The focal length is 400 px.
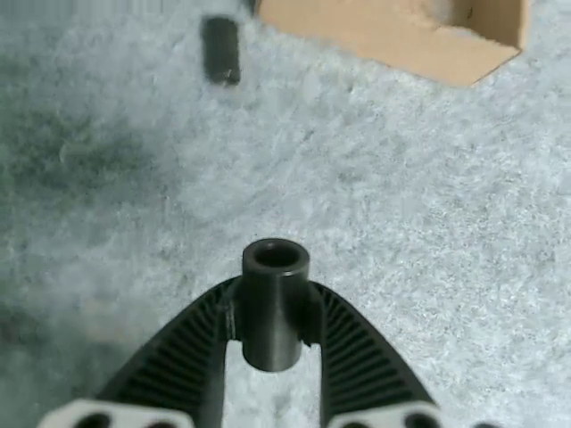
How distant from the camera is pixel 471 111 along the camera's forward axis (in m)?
0.277

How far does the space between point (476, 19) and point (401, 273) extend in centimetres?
18.4

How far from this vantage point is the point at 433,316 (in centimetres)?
24.7

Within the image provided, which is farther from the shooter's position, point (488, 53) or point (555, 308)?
point (555, 308)

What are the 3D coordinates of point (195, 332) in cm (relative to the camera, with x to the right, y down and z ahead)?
(-2.4, 2.8, 9.6)

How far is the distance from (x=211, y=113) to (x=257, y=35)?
5.9cm

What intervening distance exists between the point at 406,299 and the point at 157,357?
0.188 m

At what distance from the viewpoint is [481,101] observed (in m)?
0.280

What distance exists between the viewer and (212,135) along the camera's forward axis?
232mm

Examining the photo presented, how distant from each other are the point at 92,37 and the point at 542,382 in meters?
0.341

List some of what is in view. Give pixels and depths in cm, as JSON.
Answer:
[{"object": "black sleeve", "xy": [273, 299], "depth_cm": 10.3}, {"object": "cardboard box", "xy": [393, 36], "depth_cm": 23.4}]

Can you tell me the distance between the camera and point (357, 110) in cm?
25.6

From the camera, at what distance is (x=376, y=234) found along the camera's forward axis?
24.7 centimetres

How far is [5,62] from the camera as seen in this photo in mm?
210

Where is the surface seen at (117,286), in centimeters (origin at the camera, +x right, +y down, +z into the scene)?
(-9.3, 3.7, 20.8)

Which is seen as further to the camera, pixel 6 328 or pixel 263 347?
pixel 6 328

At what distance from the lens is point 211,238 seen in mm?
223

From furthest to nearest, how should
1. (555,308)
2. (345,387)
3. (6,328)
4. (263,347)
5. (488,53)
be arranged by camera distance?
(555,308), (488,53), (6,328), (263,347), (345,387)
